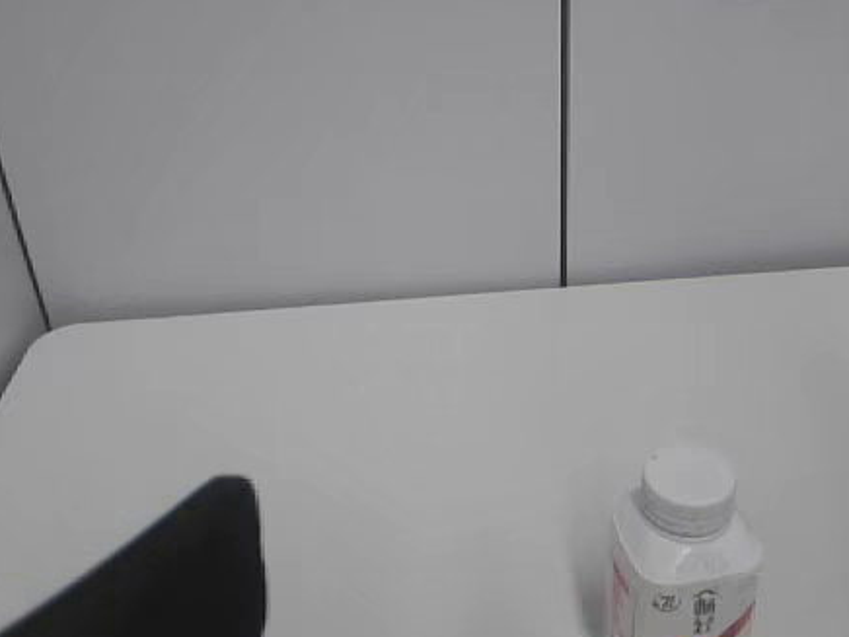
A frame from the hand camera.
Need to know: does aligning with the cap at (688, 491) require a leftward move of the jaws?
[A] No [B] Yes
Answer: A
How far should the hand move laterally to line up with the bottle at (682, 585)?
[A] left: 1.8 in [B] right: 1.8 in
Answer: B
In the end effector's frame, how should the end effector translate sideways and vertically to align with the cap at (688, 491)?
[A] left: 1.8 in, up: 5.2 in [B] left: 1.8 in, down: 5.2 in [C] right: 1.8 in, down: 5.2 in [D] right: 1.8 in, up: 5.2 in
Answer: C
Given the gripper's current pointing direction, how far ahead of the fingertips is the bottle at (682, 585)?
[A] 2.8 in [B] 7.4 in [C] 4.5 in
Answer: B
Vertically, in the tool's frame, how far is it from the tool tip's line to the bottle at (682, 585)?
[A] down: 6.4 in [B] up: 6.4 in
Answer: A
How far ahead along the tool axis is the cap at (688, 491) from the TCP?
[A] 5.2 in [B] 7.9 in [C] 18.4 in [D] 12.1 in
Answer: B
